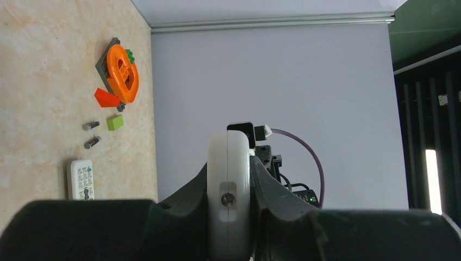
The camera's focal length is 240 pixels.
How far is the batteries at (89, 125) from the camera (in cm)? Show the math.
Physical size ≈ 3.4 cm
Edge pixels: (82, 128), (99, 122)
Size in pixels = √((99 − 82)² + (128 − 122)²) = 18 px
Distance = focal length × physical size ÷ size in pixels = 240 × 3.4 ÷ 18 = 45.3 cm
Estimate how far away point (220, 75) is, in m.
0.907
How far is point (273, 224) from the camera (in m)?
0.068
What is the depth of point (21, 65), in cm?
30.6
